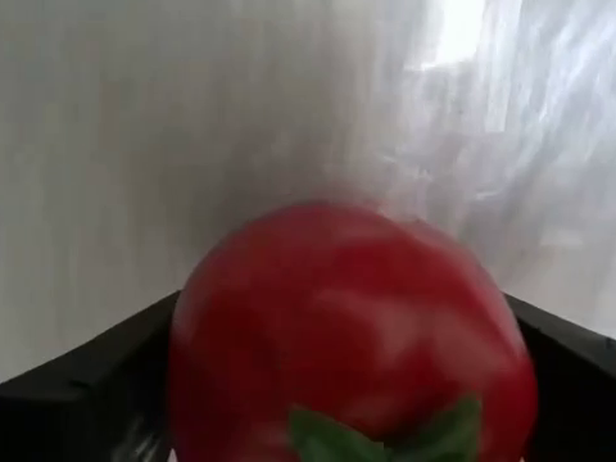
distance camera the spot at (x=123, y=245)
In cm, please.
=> 11.9 cm
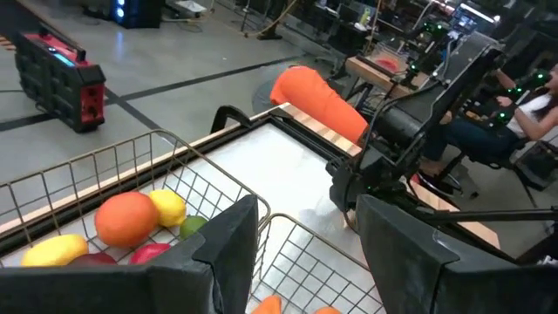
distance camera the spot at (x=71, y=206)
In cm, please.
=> 40.5 cm
